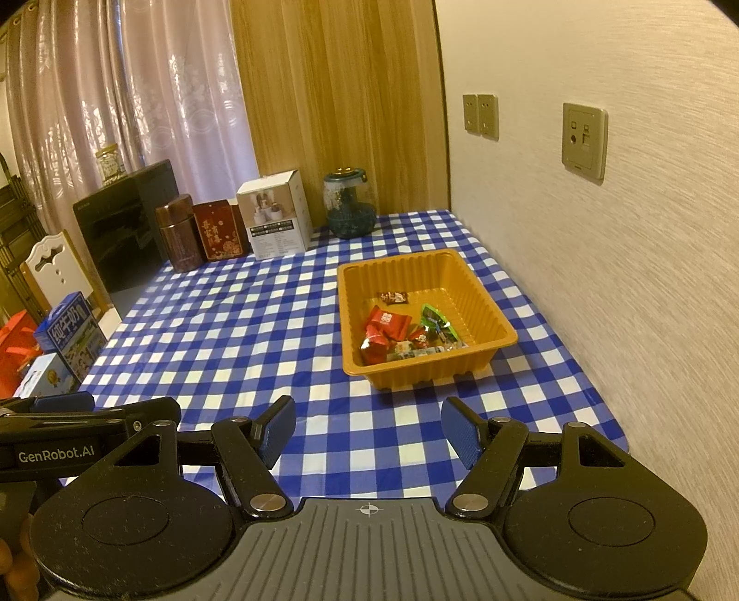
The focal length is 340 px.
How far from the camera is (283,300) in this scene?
0.664 m

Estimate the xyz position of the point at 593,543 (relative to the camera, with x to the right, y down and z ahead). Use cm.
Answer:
(3.8, 3.7, 3.9)

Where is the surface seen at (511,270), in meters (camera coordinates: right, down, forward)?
(0.278, -0.096, 0.622)

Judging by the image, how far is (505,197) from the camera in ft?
1.917

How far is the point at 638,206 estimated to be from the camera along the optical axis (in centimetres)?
26.0

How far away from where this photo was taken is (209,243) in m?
0.830

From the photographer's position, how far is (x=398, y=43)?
2.154ft

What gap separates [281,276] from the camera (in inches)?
29.36

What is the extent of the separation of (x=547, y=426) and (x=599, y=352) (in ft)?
0.410

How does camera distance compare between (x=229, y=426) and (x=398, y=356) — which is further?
(x=398, y=356)

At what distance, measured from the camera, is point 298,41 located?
63.0 centimetres

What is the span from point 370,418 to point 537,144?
46.0 centimetres

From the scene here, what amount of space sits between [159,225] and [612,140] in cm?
96.7

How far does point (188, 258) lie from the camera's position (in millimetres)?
828

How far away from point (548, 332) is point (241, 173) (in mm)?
1643

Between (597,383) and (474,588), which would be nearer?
(474,588)

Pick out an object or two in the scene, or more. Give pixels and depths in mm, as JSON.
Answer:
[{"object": "orange tray", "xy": [485, 296], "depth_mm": 473}, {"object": "snacks", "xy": [390, 321], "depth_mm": 520}]
